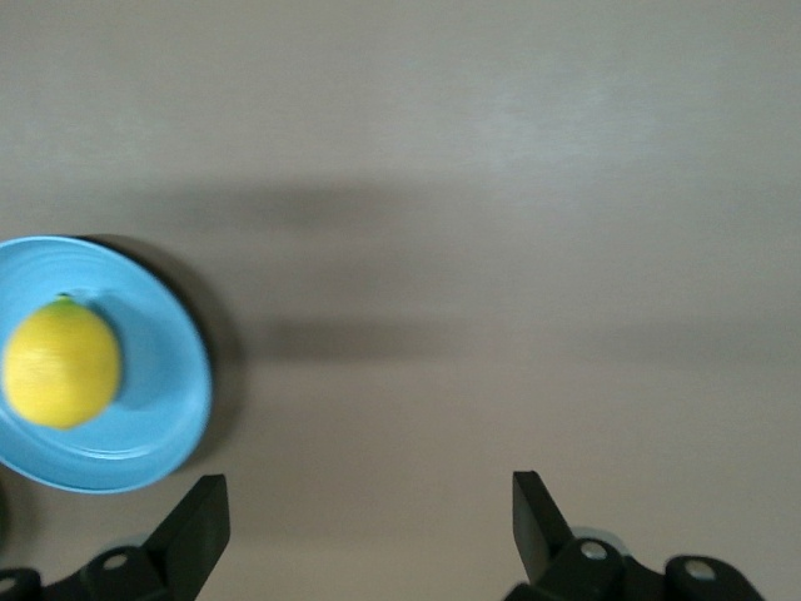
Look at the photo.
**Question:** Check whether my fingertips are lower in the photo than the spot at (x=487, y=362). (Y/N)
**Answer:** Y

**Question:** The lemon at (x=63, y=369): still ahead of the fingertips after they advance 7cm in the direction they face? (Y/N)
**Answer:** Y

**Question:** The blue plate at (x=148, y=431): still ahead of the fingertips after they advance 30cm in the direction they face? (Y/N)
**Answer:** N

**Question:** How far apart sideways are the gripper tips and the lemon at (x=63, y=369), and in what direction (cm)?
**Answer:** 20.5cm left

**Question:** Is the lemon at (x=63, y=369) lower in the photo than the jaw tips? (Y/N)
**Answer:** N

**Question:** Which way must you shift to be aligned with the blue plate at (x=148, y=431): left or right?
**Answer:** left

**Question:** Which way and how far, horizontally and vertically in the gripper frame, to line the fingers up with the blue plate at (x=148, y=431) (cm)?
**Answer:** 18.4cm left / 6.3cm down

